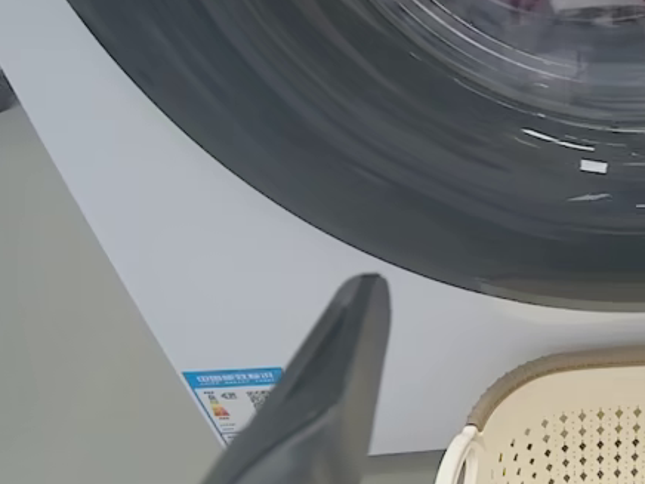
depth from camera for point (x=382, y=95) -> 30.8 centimeters
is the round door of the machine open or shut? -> it looks shut
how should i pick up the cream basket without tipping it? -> hold it by its handles or rim on both sides and keep it level as you lift.
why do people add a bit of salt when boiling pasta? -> it seasons the pasta as it soaks up the water.
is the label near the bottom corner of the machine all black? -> no, it's mostly white with a blue band across the top.
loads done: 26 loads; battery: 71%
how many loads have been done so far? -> 26 loads
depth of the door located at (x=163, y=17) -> 28.4 centimeters
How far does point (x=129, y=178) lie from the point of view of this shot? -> 38.2 centimeters
